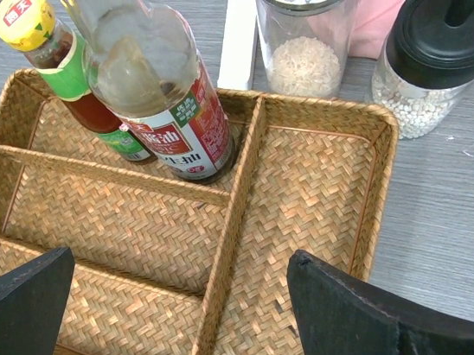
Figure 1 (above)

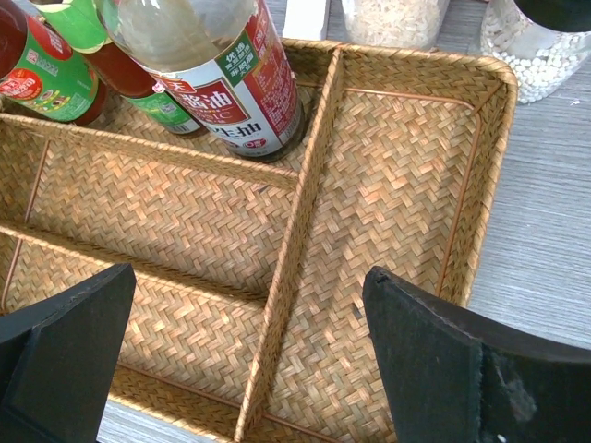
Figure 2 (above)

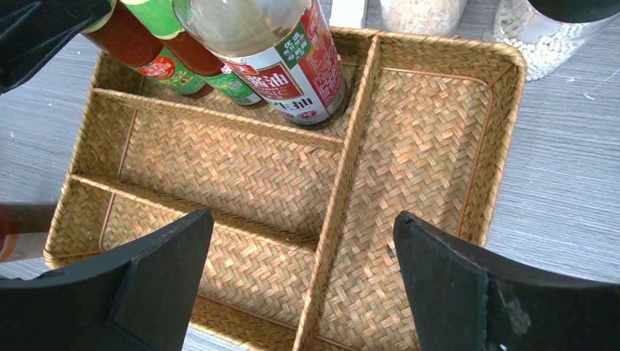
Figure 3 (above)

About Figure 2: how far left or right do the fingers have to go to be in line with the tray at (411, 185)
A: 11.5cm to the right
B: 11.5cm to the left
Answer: A
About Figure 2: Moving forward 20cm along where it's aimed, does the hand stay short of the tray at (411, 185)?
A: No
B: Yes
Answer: A
